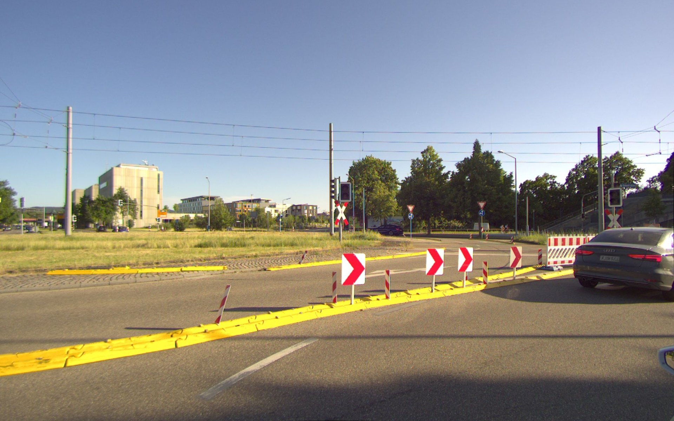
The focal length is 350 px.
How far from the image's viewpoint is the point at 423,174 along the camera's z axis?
53.3m

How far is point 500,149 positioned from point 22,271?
4383cm

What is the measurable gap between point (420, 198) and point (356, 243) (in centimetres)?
3497

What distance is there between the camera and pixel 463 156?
48.3 meters

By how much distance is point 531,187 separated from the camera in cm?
7773

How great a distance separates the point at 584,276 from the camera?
701 centimetres

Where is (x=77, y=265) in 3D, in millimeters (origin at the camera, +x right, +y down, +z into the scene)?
(-6806, 1315, 8978)

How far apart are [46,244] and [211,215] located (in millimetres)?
62825

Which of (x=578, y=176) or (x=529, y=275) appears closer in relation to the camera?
(x=529, y=275)

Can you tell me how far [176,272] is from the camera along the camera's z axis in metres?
8.70

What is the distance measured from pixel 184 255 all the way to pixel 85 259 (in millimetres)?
2661

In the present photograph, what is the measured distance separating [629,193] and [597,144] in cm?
5005

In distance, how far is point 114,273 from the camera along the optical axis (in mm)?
8317

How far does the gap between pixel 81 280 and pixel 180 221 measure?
251 ft

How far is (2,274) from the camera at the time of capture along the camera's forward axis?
323 inches

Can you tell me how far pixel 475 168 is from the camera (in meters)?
46.6

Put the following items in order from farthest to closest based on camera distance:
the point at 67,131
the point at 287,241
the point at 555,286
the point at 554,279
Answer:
1. the point at 67,131
2. the point at 287,241
3. the point at 554,279
4. the point at 555,286

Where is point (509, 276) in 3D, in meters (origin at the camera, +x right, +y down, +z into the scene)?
(4.47, 1.60, 9.10)

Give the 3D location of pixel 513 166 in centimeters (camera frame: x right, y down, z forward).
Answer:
(2140, -556, 4244)

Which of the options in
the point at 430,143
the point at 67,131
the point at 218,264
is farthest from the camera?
the point at 430,143

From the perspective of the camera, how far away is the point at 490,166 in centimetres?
4466

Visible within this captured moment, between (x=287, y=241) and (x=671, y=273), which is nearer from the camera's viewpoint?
(x=671, y=273)

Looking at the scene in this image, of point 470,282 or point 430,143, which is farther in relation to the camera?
point 430,143
